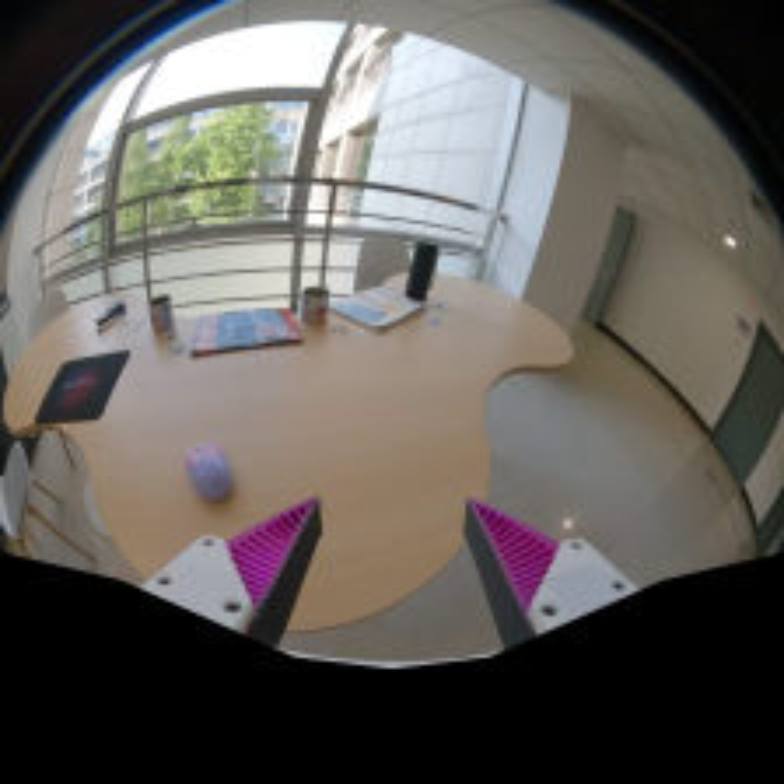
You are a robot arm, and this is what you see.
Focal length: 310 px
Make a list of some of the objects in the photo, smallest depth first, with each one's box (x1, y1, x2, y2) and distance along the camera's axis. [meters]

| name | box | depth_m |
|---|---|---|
| purple computer mouse | [186, 441, 231, 500] | 0.345 |
| metal mug | [150, 294, 175, 332] | 0.587 |
| colorful magazine | [189, 308, 301, 357] | 0.678 |
| metal mug | [301, 287, 329, 322] | 0.751 |
| open book | [329, 287, 424, 329] | 0.922 |
| black cylindrical speaker | [406, 242, 438, 301] | 0.969 |
| white chair | [354, 234, 410, 294] | 1.663 |

